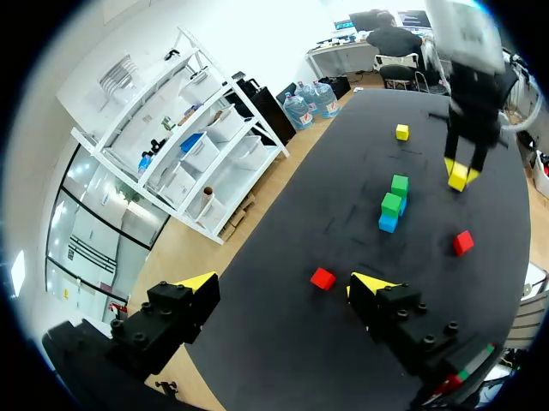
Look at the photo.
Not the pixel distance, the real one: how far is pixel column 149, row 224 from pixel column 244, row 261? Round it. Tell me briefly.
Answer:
It comes to 279 cm.
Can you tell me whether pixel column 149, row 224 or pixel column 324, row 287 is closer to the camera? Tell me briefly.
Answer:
The closer one is pixel column 324, row 287.
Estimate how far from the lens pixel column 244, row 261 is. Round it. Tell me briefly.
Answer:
Somewhere near 43 cm.
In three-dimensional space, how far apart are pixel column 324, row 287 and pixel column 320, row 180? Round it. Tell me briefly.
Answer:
Estimated: 27 cm.
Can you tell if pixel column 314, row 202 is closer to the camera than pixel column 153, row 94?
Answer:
Yes
